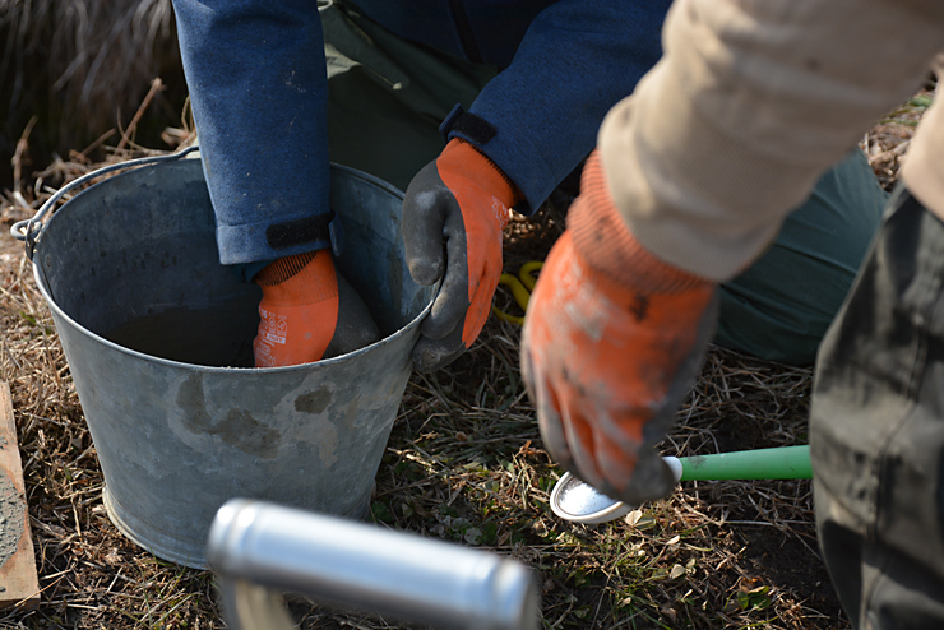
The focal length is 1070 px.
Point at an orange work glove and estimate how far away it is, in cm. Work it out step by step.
Pixel: (611, 348)
Edges: (596, 154), (621, 499)
Size in the image = √((621 - 596)² + (499 - 154)²) = 346 px
Real size ≈ 20.3 cm
Depth = focal length · real size / size in the image = 1070 · 20.3 / 346 = 62.8 cm
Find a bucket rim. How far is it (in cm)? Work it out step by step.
Pixel: (221, 367)
Edges: (49, 306), (416, 325)
Size in the image = √((416 - 49)² + (325 - 306)²) = 367 px
Real size ≈ 26.9 cm
Depth = focal length · real size / size in the image = 1070 · 26.9 / 367 = 78.4 cm
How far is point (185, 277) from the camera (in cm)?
103.5
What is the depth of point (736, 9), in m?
0.532
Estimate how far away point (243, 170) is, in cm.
88.7
